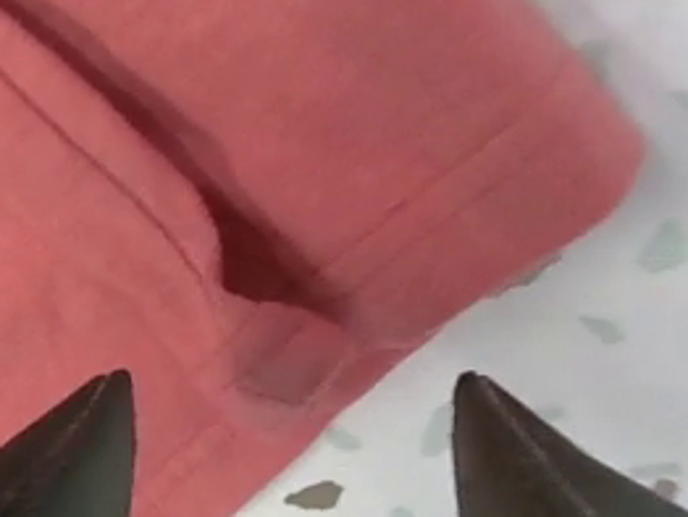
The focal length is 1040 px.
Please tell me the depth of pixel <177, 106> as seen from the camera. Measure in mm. 186 millimetres
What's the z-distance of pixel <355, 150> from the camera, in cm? 18.3 centimetres
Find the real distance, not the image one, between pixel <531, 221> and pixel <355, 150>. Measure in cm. 3.3 centimetres
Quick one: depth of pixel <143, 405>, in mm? 217 millimetres
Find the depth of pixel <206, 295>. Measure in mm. 195 millimetres
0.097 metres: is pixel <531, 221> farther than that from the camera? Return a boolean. true
